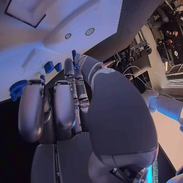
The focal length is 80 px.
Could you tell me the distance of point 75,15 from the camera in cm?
9.0

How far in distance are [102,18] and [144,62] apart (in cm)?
158.3

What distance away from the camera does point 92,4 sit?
8.5 cm

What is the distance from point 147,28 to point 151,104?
3.19 m

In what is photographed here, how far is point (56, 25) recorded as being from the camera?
0.307 ft

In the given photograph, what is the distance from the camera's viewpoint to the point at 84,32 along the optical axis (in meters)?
0.14

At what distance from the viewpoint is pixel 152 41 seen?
2170 mm

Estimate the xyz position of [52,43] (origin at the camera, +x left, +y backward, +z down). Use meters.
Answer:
(0.072, -0.117, -0.069)

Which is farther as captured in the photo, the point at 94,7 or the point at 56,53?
the point at 56,53

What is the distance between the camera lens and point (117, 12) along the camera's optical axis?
12.9 cm

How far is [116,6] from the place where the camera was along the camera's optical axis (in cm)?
10.9

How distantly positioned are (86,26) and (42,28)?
0.08m

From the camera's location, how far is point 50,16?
0.07 m

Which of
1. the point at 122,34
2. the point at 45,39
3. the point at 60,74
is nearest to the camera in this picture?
the point at 45,39

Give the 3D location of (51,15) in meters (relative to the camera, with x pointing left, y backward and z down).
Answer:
(0.054, -0.072, -0.079)

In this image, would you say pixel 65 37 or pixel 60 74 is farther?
pixel 60 74

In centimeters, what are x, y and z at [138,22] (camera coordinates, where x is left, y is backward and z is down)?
(-18.3, -21.6, -21.7)

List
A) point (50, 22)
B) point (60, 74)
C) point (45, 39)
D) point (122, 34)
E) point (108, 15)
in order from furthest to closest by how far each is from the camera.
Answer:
1. point (60, 74)
2. point (122, 34)
3. point (108, 15)
4. point (45, 39)
5. point (50, 22)

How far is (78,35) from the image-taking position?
142 millimetres

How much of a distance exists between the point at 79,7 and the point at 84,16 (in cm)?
1.6

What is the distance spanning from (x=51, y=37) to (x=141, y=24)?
357 millimetres

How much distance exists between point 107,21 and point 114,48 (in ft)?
1.03
